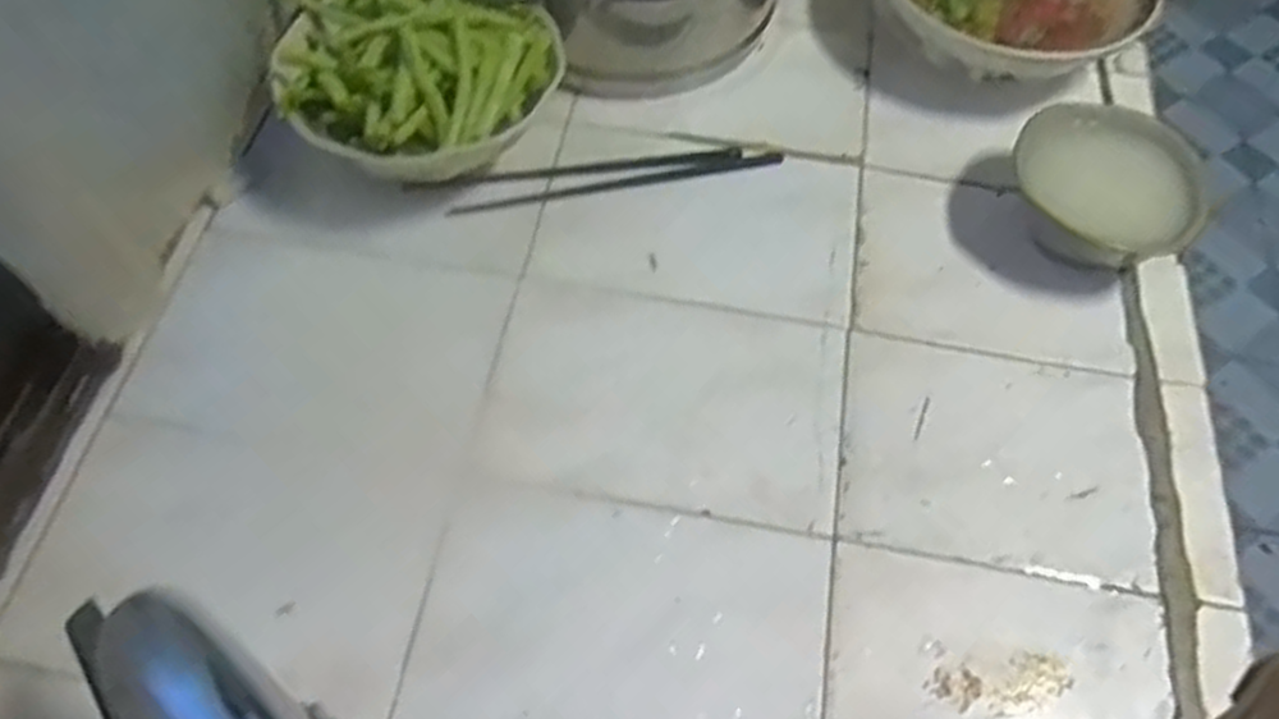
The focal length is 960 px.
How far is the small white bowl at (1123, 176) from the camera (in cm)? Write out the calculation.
Edge pixels: (1015, 177), (1207, 177)
Actual span ≈ 13.5 cm
Span in pixels = 1207 - 1015 = 192 px
Depth = focal length * actual span / span in pixels = 960 * 13.5 / 192 = 67.5 cm
